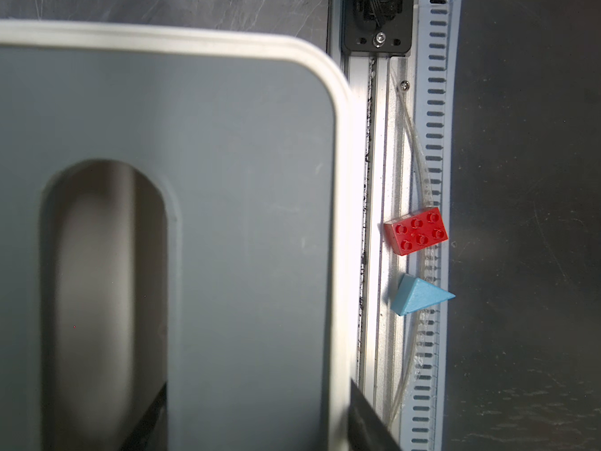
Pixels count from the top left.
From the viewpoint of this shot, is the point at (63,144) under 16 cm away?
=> yes
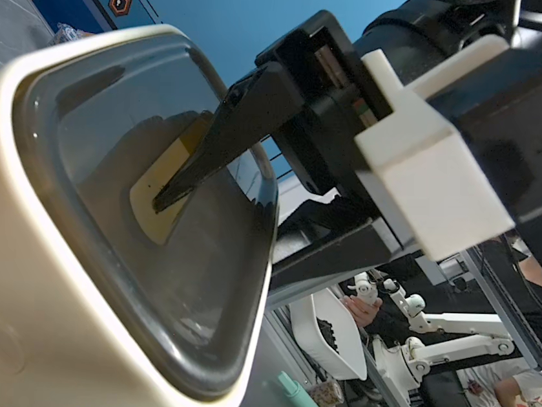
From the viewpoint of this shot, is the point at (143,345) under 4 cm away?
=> no
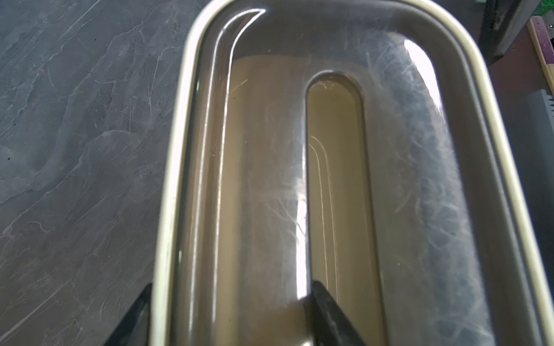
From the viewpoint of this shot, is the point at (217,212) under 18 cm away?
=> yes
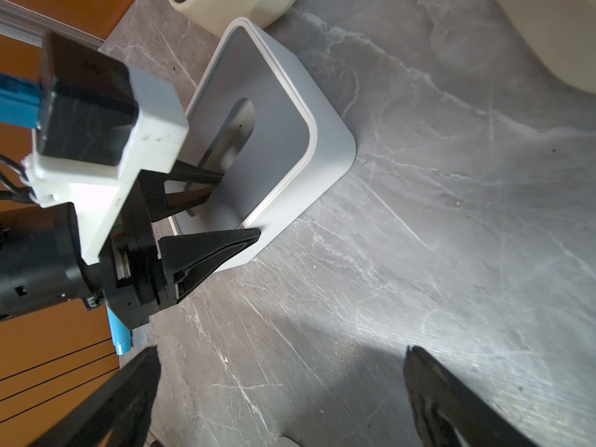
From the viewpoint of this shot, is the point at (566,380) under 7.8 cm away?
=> no
